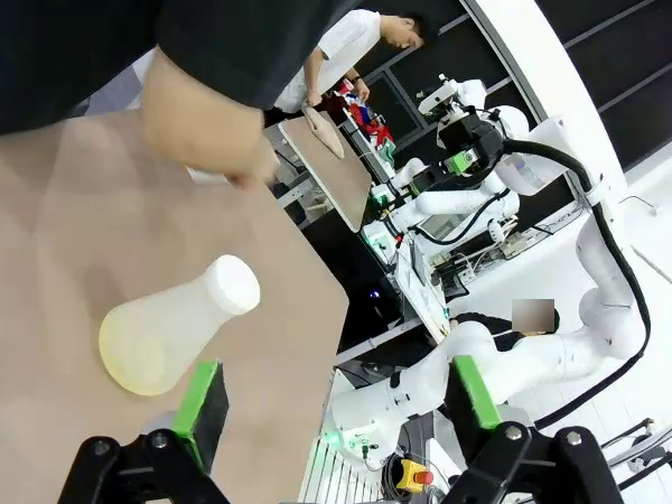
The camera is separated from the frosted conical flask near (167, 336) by 0.34 meters.
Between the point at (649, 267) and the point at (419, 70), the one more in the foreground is the point at (649, 267).
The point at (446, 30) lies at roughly 4.21 meters from the camera.
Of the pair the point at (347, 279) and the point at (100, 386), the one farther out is the point at (347, 279).
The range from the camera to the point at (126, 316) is 0.36 meters.
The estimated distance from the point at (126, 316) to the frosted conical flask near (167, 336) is 0.06 meters.
